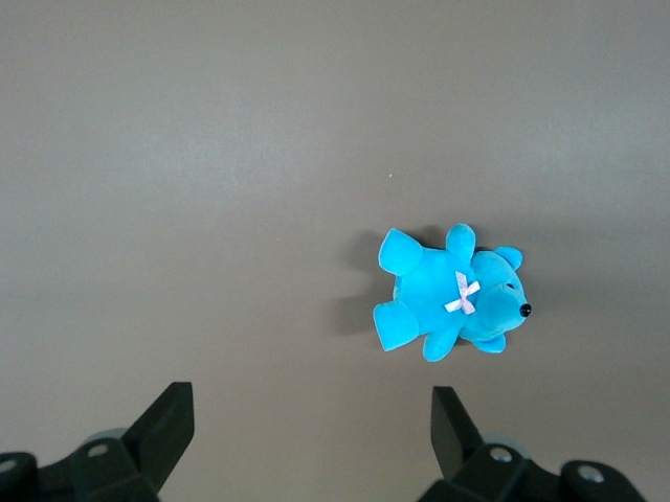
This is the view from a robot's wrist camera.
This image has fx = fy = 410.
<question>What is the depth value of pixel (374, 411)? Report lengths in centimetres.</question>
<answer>57.7 cm</answer>
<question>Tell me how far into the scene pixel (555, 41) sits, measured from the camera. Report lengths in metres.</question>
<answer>0.485 m</answer>
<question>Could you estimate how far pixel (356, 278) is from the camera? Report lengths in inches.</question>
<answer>21.5 in</answer>
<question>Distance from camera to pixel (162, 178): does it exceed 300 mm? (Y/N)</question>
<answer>Y</answer>
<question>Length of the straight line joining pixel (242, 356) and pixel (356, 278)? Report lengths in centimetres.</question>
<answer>19.6 cm</answer>
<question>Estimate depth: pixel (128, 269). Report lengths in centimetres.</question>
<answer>55.7 cm</answer>
